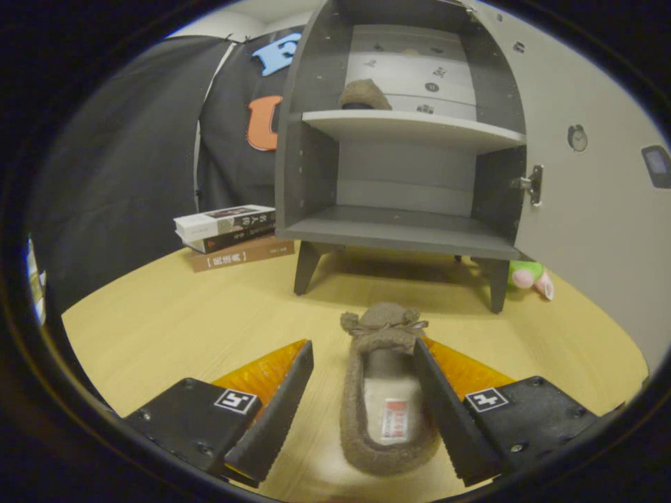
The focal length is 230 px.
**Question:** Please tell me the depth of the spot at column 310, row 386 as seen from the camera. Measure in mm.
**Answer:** 190

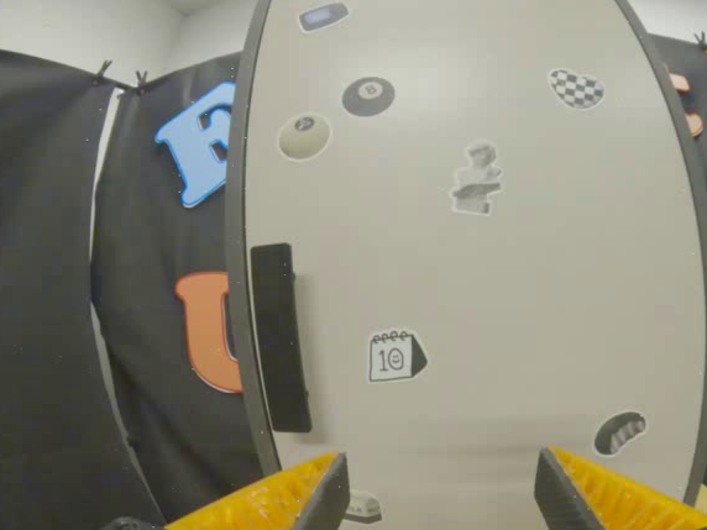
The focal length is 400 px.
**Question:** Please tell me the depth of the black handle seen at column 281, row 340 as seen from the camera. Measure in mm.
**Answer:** 270

